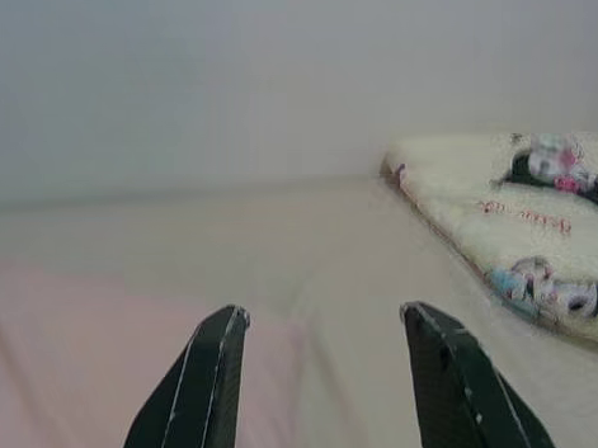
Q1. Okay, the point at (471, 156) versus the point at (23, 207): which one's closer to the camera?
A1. the point at (23, 207)

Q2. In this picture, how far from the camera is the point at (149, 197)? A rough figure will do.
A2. 875 millimeters

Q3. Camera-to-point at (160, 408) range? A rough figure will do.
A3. 76 millimeters

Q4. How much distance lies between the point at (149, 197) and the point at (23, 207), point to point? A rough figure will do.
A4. 200 millimeters

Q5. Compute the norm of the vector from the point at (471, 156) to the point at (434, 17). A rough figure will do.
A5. 259 millimeters

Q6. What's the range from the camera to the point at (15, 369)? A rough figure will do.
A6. 366 millimeters

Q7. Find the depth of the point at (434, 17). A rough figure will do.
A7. 878 millimeters

